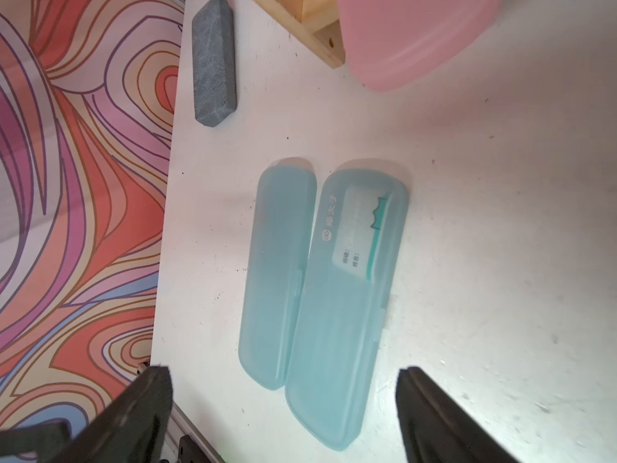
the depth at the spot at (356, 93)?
262 millimetres or so.
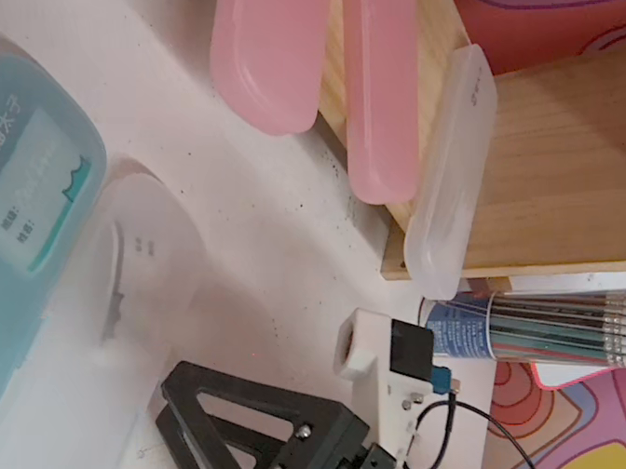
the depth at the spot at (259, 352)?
439 millimetres or so.
